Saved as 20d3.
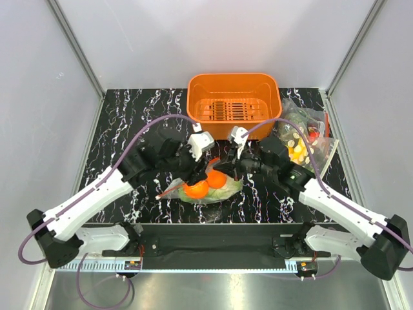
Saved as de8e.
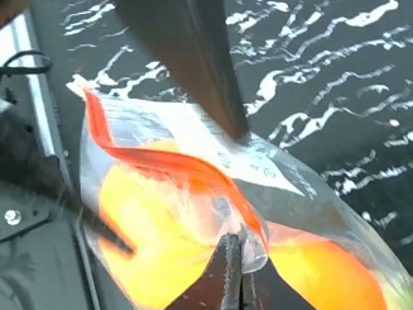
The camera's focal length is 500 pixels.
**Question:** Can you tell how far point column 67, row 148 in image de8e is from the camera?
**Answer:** Estimated at 0.505m.

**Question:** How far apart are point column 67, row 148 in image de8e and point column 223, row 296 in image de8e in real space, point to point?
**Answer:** That's roughly 0.434m.

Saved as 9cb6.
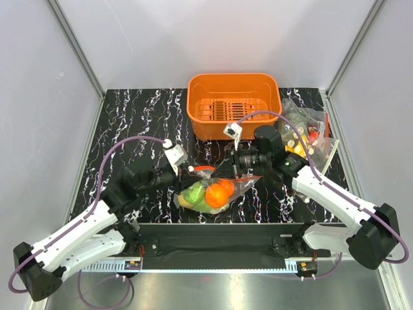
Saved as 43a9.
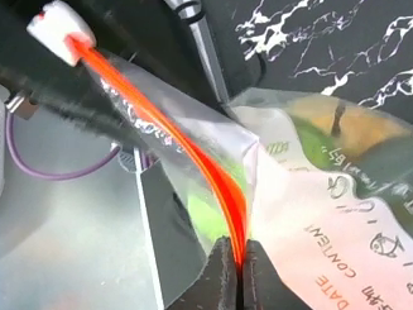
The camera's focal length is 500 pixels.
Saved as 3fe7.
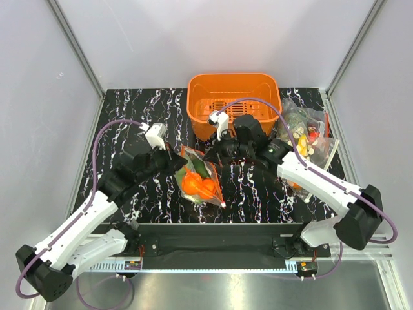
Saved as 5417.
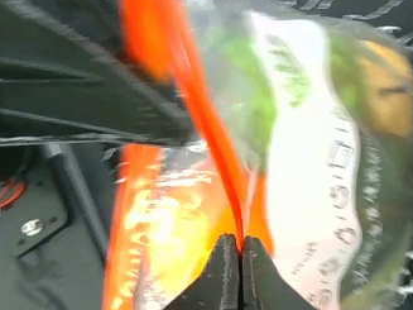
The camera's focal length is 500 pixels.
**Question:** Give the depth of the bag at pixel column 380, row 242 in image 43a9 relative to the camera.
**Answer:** I'd estimate 0.161m.

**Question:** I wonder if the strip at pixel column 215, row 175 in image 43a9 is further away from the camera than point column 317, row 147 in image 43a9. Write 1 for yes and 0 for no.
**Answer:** 0

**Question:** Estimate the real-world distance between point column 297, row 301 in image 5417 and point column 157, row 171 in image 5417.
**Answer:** That's roughly 0.091m.

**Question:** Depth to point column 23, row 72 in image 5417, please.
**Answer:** 0.159m, roughly.

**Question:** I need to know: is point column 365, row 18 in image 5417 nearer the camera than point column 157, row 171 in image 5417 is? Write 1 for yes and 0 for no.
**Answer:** 0

